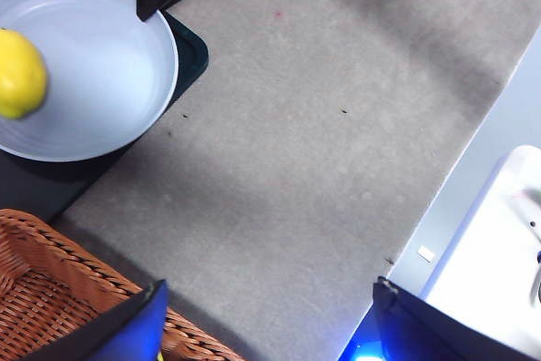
<question>Which side of the image is free of the lemon, left or right?
A: left
B: right</question>
<answer>B</answer>
<question>Gust hitting the plate at pixel (110, 70) on its centre-facing side: would it move left or right in the photo?
A: right
B: left</question>
<answer>B</answer>
<question>For a grab at the centre of this view, which way should the robot correct to get the tray at pixel (11, 185), left or right?
A: left
B: right</question>
<answer>A</answer>
